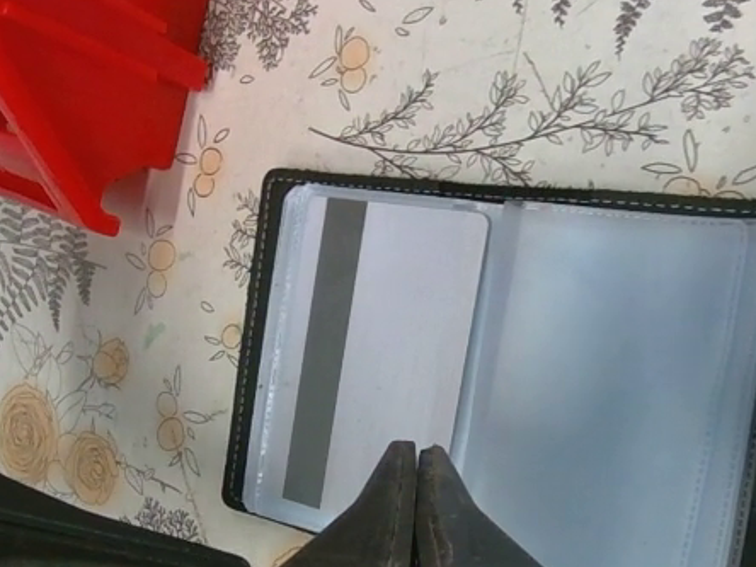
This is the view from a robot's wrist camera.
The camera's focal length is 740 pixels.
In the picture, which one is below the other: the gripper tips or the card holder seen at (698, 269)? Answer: the gripper tips
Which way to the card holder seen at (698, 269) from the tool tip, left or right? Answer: right
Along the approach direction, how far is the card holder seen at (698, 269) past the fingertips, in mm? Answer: 38
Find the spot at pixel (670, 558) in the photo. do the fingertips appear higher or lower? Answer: higher
